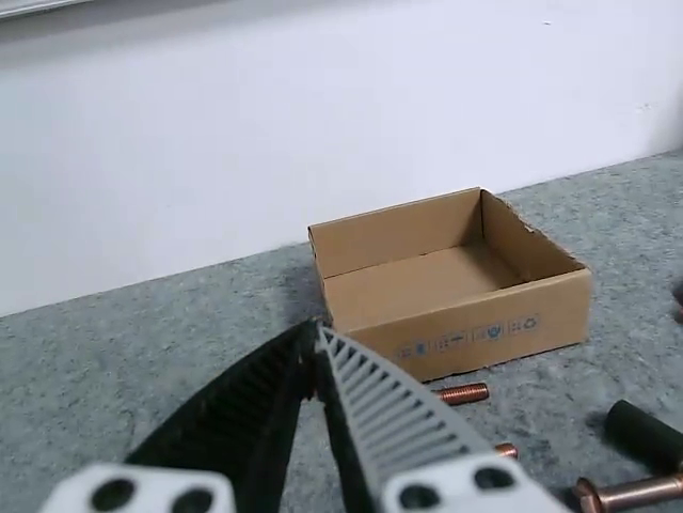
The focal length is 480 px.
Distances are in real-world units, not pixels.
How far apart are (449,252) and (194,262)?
24.1 centimetres

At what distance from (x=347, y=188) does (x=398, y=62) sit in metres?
0.121

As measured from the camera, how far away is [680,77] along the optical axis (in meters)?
0.488

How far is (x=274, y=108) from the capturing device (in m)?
0.420

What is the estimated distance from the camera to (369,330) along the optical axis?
0.262 m

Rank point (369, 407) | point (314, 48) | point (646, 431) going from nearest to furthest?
1. point (369, 407)
2. point (646, 431)
3. point (314, 48)

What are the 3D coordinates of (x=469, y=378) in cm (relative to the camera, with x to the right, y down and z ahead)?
(7.5, 7.2, 28.6)

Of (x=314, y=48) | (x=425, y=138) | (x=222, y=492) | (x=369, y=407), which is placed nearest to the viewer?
(x=222, y=492)

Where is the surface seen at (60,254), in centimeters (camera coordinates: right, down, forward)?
(-25.5, -0.2, 43.5)

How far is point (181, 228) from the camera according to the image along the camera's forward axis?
44.9cm

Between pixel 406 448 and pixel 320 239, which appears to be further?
pixel 320 239

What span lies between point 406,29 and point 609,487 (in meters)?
0.365

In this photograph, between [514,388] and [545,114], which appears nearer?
[514,388]

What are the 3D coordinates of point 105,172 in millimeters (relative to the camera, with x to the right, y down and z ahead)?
(-204, -72, 413)

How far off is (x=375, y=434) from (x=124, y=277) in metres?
0.429

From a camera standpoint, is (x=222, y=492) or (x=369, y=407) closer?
(x=222, y=492)

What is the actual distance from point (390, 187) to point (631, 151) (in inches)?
10.57

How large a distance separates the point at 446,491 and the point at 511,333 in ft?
0.732

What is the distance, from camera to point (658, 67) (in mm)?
478

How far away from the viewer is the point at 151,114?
0.402 meters

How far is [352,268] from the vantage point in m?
0.407

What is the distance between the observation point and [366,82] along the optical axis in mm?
427

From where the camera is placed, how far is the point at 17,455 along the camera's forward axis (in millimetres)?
292
